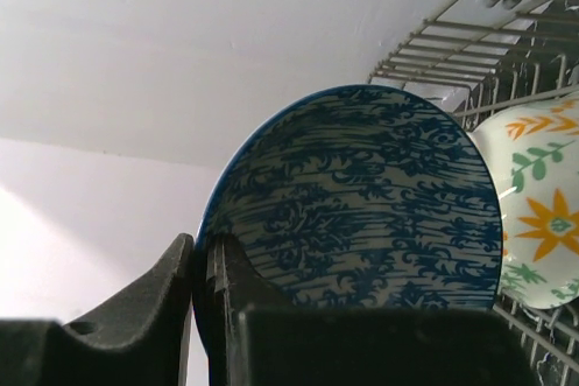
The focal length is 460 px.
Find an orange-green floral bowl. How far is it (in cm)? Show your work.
Pixel: (539, 148)
Endpoints: (533, 102), (571, 300)
Span in the image = √((571 − 533)² + (300 − 102)²) = 202 px
Actual span ≈ 10.0 cm
Distance from the camera = focal length × actual span / span in the image = 460 × 10.0 / 202 = 22.8 cm
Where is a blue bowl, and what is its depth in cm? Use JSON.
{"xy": [359, 198], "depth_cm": 17.9}
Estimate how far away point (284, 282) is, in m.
0.170
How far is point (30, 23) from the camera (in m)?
0.517
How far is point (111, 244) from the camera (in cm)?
86.8
